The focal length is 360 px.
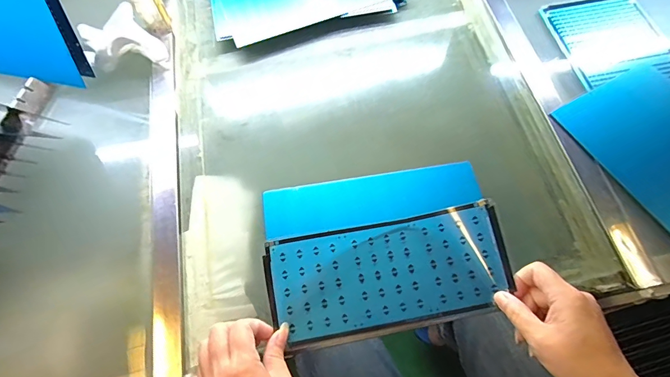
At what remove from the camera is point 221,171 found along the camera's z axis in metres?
0.45

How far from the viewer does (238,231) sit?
422mm

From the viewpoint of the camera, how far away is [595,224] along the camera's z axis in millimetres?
413

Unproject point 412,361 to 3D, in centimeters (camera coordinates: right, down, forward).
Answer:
(22.0, 48.8, 102.5)

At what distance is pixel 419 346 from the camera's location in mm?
1049

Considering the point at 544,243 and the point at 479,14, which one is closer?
the point at 544,243

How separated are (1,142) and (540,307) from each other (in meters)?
0.65

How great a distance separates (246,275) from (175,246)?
0.09 m

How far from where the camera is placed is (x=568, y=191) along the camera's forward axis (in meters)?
0.43

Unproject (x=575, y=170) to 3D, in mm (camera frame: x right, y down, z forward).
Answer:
(287, -22, 434)

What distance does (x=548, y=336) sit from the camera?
1.044ft

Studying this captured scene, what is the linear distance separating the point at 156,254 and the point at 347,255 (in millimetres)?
216

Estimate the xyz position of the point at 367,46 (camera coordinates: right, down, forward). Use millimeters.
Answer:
(47, -205, 525)

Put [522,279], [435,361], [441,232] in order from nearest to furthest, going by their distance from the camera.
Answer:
1. [522,279]
2. [441,232]
3. [435,361]

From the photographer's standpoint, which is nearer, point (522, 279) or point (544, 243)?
point (522, 279)

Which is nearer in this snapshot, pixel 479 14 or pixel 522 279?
pixel 522 279

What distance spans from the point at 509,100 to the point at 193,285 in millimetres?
452

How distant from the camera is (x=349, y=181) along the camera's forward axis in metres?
0.43

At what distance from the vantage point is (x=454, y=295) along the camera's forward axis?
38.2 centimetres

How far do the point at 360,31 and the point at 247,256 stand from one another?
1.169 ft

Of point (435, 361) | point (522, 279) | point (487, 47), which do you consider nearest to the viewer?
point (522, 279)

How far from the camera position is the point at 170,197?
1.431 ft

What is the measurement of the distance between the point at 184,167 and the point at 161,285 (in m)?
0.14
